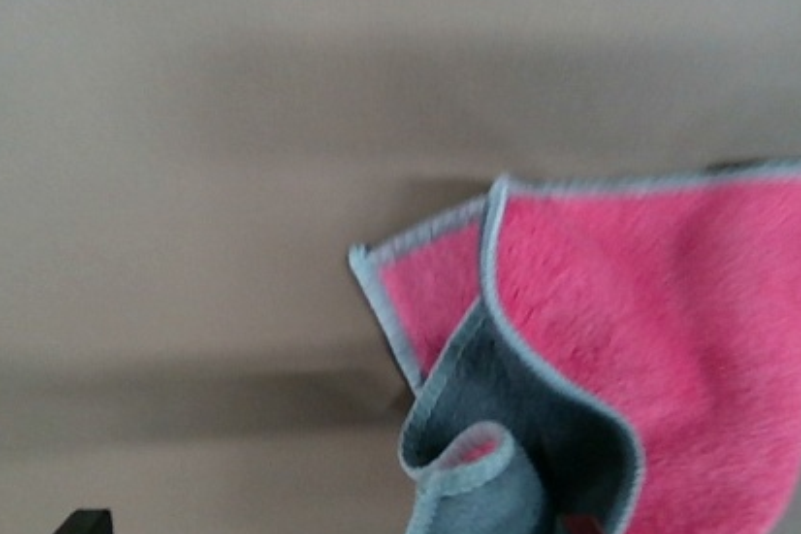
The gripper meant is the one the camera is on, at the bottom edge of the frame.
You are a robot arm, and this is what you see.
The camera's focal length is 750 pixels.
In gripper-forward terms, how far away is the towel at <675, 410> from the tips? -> Roughly 6.1 centimetres
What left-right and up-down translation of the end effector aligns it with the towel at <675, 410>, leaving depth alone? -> 9.7 centimetres right, 0.7 centimetres up
